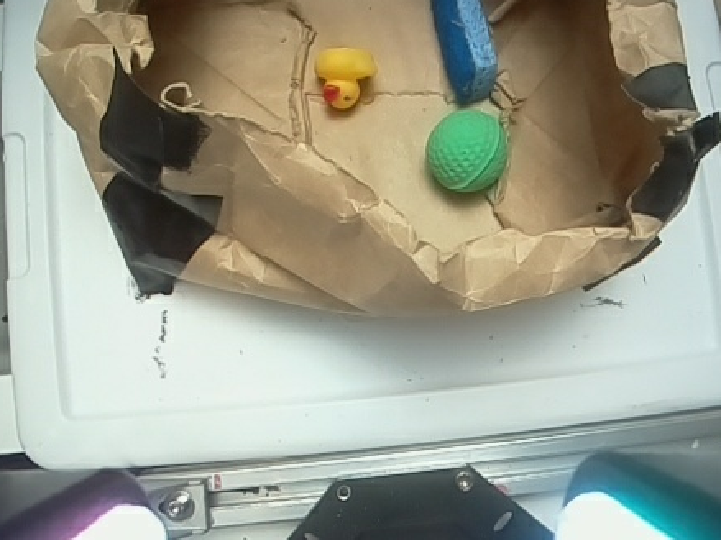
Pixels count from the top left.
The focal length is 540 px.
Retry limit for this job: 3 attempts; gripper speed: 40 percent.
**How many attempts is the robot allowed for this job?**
The robot is allowed 3 attempts.

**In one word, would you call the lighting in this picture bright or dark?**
Bright

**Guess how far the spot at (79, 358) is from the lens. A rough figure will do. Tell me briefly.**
11 inches or so.

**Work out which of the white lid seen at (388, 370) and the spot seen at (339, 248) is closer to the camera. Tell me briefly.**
The spot seen at (339, 248), it seems.

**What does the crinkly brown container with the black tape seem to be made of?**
It seems to be made of brown paper.

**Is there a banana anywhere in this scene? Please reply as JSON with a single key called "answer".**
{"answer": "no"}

